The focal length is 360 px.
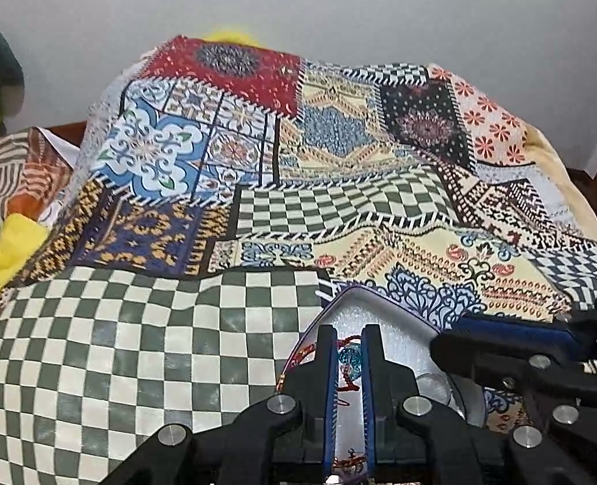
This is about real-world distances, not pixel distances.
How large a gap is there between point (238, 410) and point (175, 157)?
287 millimetres

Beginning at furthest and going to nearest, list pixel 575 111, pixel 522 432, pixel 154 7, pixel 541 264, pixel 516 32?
pixel 575 111 → pixel 516 32 → pixel 154 7 → pixel 541 264 → pixel 522 432

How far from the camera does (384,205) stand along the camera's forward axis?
293 mm

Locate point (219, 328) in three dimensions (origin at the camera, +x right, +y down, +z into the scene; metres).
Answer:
(-0.044, 0.046, 0.186)

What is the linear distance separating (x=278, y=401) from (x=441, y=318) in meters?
0.162

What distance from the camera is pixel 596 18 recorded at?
966 millimetres

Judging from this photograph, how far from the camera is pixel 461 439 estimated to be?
0.202 feet

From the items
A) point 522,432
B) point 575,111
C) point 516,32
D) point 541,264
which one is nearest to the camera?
point 522,432

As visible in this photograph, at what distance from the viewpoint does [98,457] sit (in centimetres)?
12.8

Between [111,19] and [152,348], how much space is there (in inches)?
52.02

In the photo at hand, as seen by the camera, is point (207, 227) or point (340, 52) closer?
point (207, 227)

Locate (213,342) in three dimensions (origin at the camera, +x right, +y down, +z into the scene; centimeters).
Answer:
(-4.6, 5.2, 18.0)

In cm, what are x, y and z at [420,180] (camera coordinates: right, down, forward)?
(11.8, -6.2, 32.9)

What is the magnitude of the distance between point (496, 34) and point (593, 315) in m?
1.512

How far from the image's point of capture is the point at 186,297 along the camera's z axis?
199mm

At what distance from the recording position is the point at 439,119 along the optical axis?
0.552 metres

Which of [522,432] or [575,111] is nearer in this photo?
[522,432]

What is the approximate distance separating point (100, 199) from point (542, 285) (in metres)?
0.362

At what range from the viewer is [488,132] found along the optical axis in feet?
1.708

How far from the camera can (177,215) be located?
29.6 cm

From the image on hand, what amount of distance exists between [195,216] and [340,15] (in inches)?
44.47

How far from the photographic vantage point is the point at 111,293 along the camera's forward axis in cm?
18.7

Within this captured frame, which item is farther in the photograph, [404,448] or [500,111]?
[500,111]
